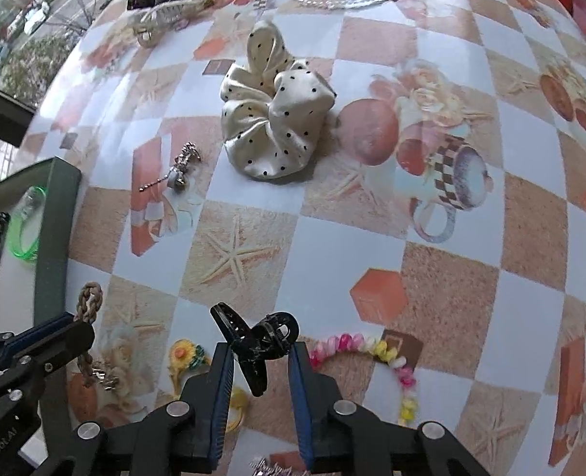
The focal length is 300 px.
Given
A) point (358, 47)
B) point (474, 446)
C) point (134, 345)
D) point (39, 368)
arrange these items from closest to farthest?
point (39, 368) < point (474, 446) < point (134, 345) < point (358, 47)

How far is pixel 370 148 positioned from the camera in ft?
0.584

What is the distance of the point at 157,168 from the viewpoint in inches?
8.03

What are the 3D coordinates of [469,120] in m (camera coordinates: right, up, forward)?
(0.125, 0.086, 0.171)

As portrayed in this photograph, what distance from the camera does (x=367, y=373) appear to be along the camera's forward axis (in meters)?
0.149

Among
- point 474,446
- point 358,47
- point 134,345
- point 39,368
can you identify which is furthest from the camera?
point 358,47

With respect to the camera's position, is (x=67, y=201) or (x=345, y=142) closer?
(x=345, y=142)

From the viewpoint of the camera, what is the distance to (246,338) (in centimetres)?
11.3

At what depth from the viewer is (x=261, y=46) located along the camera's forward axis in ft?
0.519

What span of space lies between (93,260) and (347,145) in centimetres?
20.8

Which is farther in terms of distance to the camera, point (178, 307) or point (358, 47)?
point (358, 47)

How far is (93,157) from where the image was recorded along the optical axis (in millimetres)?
223

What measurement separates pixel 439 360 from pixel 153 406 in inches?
7.42

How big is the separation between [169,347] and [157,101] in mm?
204

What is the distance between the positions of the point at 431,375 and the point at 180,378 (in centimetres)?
15.5

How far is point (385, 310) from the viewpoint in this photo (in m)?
0.155

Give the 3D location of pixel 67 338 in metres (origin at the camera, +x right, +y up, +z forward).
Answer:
(-0.120, -0.050, 0.118)

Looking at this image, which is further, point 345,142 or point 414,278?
point 345,142

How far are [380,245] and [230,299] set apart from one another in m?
0.093

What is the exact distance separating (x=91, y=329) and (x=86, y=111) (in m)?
0.245

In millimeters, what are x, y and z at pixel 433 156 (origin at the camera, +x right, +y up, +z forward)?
(90, 54, 170)

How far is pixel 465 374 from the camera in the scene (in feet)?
0.453

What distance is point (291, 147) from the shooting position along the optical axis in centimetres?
16.7
